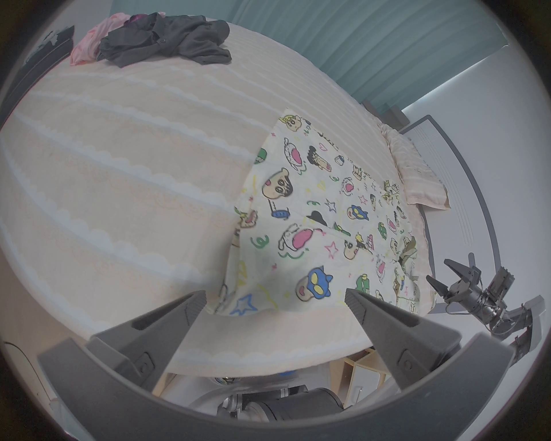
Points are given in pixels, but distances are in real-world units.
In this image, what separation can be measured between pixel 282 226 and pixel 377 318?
129 mm

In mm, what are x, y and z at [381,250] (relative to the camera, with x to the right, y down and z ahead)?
(244, 68, 291)

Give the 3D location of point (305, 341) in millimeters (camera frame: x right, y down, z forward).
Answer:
(37, 149, 150)

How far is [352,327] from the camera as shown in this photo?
192 mm

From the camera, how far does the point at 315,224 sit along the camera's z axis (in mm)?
195

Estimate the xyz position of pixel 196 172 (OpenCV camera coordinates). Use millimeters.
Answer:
(-86, -53, 149)

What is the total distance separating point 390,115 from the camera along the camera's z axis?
3.475 ft

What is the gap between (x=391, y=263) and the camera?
28.2 cm

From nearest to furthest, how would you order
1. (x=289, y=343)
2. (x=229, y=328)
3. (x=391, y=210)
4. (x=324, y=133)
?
(x=229, y=328) < (x=289, y=343) < (x=324, y=133) < (x=391, y=210)

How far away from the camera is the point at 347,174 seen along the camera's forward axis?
306 mm

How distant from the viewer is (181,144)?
14.8 centimetres

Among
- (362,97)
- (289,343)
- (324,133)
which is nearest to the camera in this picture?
(289,343)

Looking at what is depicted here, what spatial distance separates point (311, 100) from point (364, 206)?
1.175 feet

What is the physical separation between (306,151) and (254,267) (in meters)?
0.217

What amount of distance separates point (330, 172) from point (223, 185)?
0.668ft

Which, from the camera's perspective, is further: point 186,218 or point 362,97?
point 362,97

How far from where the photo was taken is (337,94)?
0.595 meters

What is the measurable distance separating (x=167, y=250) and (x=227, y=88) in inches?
11.50

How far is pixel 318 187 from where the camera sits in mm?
237

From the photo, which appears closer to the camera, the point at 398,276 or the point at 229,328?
the point at 229,328

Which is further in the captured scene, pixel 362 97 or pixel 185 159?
pixel 362 97

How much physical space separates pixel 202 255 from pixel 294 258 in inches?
3.75

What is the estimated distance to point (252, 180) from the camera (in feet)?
0.587
